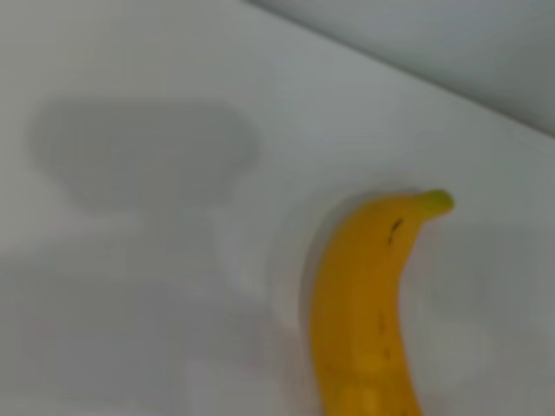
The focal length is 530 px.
(1) Along the viewing direction, how far away is the point at 95,262? (in centimetres) Tell me briefly.
Solution: 20.8cm.
(2) Camera-to-point at 442,239 range? (in centimetres) Tell me briefly.
Solution: 28.2cm.
(3) farther from camera: the point at 105,307 than the point at 449,259?
Solution: No
(4) Length of the straight line joining the point at 442,239 and the point at 449,259? (in centimetres) Answer in a sentence.
Solution: That's roughly 1.1cm.
